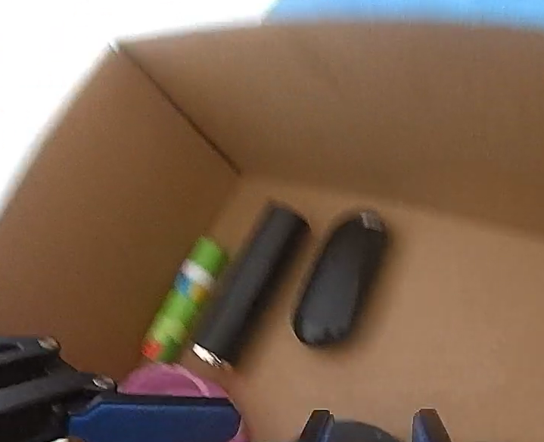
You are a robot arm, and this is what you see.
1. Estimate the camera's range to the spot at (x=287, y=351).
24 cm.
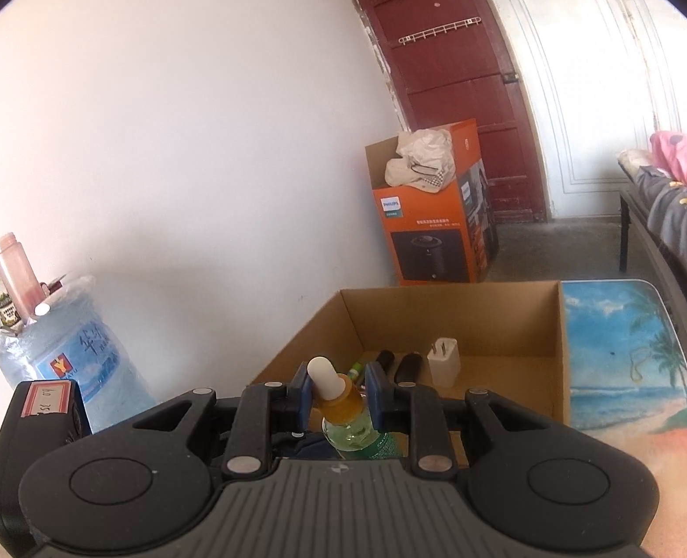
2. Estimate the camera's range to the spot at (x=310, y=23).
126 cm.
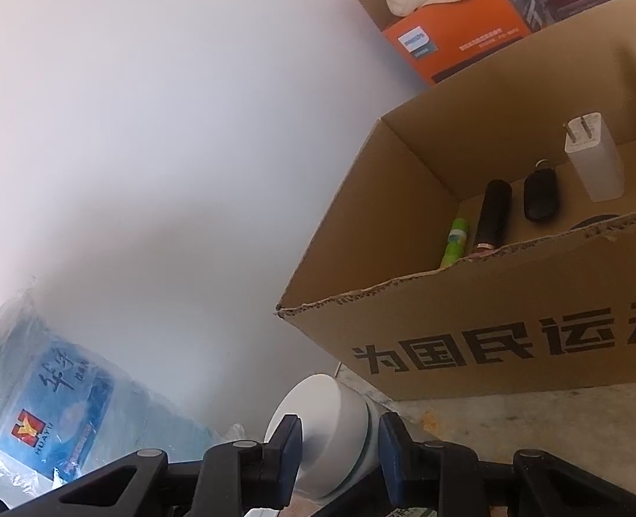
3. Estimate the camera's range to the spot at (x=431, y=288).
17 cm.
